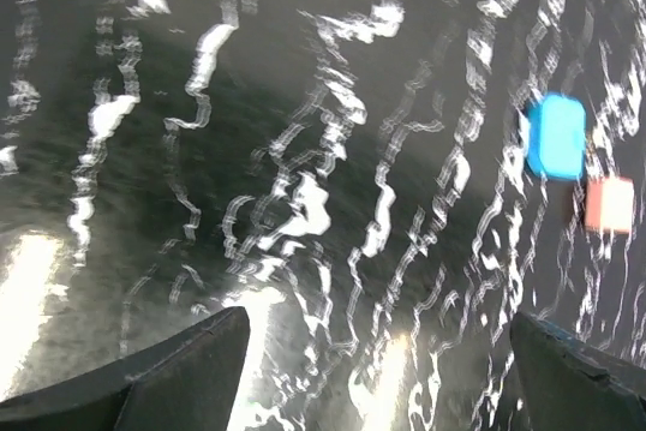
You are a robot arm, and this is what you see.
**Question:** Should the camera swing right or left to bring the bright-blue block at pixel column 558, row 115 toward the centre of the view?
A: left B: right
**Answer:** B: right

**Question:** To centre the pink block at pixel column 609, row 208 in view, should the wrist camera pan left or right?
A: left B: right
**Answer:** B: right

